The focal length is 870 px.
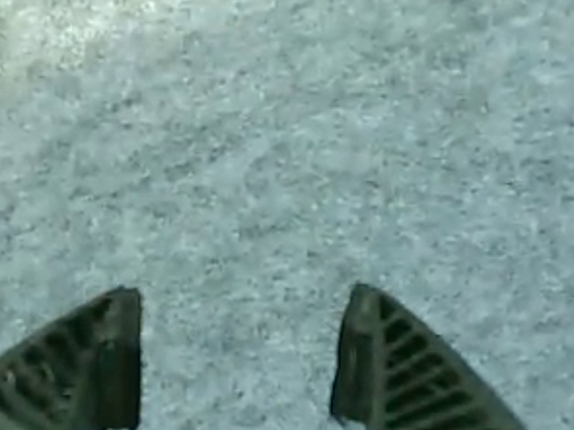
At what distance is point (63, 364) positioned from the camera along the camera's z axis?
0.351 ft

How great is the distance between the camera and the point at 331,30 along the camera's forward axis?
210mm

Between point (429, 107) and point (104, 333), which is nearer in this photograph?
point (104, 333)

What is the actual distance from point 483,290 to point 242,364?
0.053 metres

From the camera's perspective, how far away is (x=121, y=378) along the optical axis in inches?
4.46

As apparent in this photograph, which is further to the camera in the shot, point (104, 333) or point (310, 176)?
point (310, 176)

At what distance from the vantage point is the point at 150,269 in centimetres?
19.7

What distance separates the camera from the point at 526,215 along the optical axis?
0.197m

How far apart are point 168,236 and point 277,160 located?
30 millimetres

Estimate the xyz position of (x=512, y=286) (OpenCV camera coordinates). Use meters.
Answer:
(0.047, 0.015, 0.193)

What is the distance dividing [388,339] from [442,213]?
0.081 metres

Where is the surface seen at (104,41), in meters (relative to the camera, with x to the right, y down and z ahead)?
(-0.045, -0.043, 0.213)

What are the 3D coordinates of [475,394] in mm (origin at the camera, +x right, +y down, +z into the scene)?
(22, 21, 107)

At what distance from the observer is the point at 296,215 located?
19.9 cm

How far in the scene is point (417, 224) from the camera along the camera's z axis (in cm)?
19.7

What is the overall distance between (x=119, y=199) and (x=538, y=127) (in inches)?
3.77

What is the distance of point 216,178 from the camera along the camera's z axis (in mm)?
202

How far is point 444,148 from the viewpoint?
0.201 metres

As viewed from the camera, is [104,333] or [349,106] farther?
[349,106]

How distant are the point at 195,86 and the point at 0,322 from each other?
71mm

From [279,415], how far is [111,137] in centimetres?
7.4
